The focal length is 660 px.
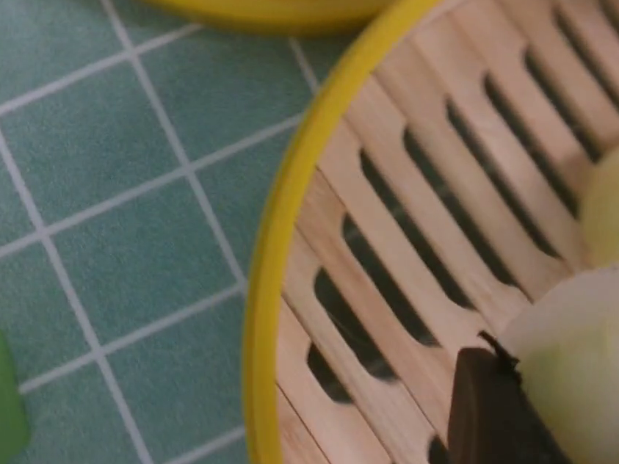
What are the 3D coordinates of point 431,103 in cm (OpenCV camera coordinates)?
(3.4, -3.6, 18.7)

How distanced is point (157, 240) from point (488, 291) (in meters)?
0.104

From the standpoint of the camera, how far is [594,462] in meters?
0.093

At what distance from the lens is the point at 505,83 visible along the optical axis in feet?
0.618

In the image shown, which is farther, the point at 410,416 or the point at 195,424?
the point at 195,424

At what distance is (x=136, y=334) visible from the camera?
0.211 meters

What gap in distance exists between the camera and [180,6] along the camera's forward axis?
0.657 feet

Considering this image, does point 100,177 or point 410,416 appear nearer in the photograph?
point 410,416

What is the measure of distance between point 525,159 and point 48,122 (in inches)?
5.83

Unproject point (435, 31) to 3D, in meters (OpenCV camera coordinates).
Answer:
(0.035, -0.056, 0.188)

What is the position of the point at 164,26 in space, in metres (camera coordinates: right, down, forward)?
(-0.048, -0.068, 0.219)

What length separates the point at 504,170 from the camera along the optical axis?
187mm

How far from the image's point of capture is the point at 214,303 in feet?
0.701

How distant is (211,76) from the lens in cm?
21.9

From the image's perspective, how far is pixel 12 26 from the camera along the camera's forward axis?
0.216m

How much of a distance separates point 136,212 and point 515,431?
0.154 meters

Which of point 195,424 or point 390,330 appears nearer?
point 390,330

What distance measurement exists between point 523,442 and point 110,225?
0.520ft

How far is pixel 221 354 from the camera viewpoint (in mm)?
213

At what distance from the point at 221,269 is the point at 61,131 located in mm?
68

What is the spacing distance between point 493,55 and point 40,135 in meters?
0.142
